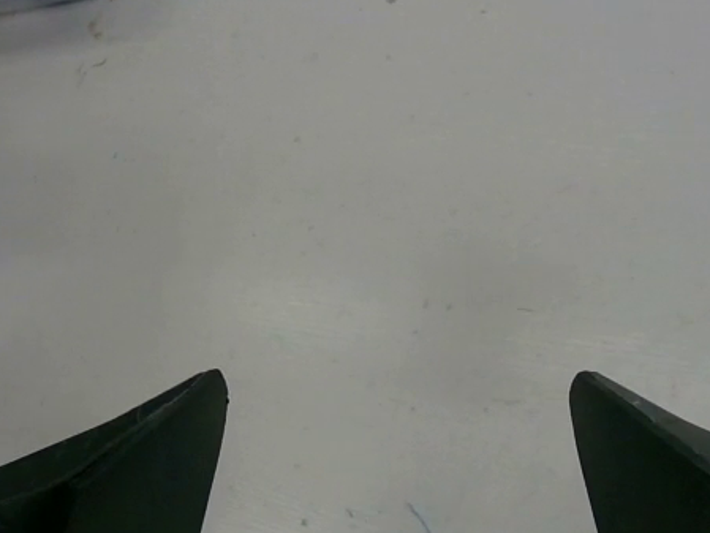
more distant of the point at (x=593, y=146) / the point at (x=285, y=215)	point at (x=285, y=215)
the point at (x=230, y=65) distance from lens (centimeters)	50.7
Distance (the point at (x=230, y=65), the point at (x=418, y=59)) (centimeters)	15.3
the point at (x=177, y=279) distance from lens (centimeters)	47.0
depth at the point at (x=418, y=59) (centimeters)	45.3
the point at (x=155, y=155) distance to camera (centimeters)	50.7
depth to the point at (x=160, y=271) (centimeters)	47.7
